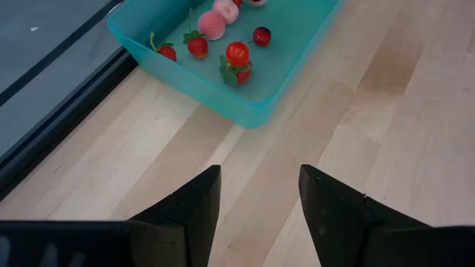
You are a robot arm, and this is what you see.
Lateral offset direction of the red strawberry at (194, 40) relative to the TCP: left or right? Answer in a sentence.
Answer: Measured against the claw, the red strawberry at (194, 40) lies left.
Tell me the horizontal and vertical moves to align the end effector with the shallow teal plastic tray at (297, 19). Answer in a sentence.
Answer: The sideways and vertical offset from the gripper's axis to the shallow teal plastic tray is 6.7 centimeters to the right and 9.3 centimeters up.
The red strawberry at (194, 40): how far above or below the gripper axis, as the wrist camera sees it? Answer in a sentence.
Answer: For the arm to point straight at the red strawberry at (194, 40), its up/down shift in the gripper's own frame is 6.5 centimeters up.
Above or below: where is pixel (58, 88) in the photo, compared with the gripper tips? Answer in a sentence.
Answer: Pixel (58, 88) appears above the gripper tips in the photo.
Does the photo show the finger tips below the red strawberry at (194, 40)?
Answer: Yes.
